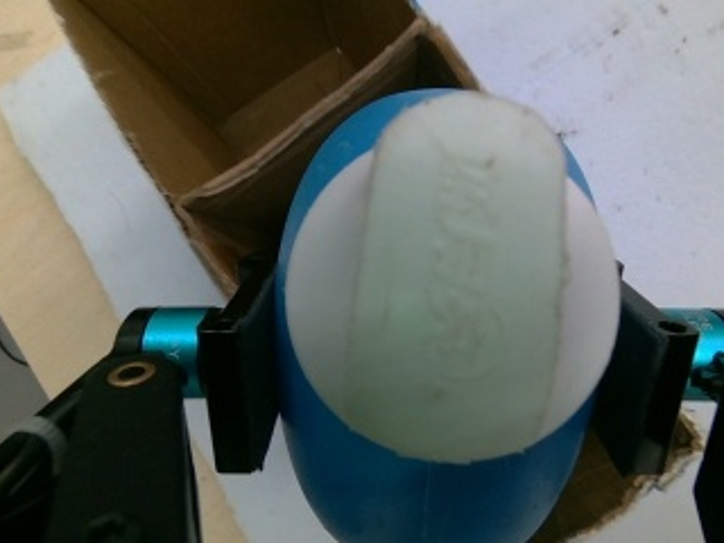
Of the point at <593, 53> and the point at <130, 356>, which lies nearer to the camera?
point at <130, 356>
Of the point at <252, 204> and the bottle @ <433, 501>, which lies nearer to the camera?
bottle @ <433, 501>
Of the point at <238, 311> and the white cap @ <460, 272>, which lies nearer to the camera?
white cap @ <460, 272>
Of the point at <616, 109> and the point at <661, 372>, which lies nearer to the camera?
point at <661, 372>
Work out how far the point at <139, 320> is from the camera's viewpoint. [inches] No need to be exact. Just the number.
3
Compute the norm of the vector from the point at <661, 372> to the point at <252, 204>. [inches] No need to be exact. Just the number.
5
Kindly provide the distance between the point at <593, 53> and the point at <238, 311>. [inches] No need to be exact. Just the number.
12
